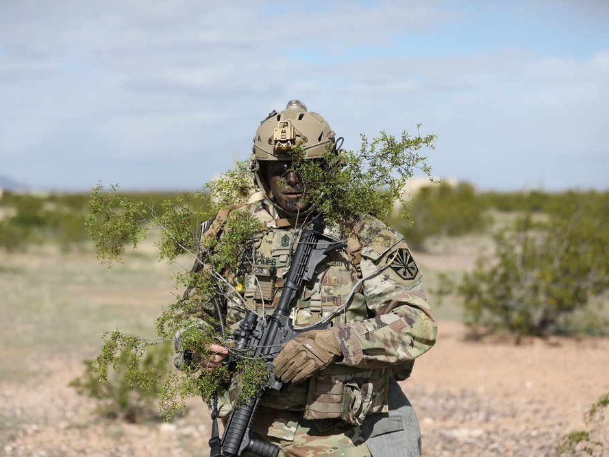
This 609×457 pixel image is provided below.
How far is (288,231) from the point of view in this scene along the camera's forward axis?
2.80 m

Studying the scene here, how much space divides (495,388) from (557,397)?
70 centimetres

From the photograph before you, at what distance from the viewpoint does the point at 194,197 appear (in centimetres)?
274

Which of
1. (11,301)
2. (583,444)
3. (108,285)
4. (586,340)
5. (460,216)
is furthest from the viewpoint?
(460,216)

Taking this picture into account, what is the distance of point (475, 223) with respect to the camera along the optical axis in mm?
24366

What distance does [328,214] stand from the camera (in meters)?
2.62

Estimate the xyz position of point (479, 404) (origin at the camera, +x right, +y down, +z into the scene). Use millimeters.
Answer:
(1744, 1758, 6981)

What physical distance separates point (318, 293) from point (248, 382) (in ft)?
1.44

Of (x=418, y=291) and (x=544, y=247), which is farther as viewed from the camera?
(x=544, y=247)

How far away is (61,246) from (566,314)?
15187 mm

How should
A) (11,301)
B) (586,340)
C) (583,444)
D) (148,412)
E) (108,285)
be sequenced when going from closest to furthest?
1. (583,444)
2. (148,412)
3. (586,340)
4. (11,301)
5. (108,285)

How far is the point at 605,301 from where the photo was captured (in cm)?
1226

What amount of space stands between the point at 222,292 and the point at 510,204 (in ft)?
145

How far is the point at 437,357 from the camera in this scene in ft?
29.2

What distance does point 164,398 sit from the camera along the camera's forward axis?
2.47 metres

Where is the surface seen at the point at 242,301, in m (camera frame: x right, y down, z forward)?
(-0.24, 0.29, 2.72)

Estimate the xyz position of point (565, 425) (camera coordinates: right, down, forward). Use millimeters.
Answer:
(2268, 1708, 6085)

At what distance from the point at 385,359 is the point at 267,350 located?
42 centimetres

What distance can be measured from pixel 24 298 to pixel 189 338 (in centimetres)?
1120

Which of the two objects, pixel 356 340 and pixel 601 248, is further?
pixel 601 248

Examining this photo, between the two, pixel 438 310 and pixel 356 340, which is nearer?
pixel 356 340

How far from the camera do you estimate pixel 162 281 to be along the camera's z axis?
15948 mm

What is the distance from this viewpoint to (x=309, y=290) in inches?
105
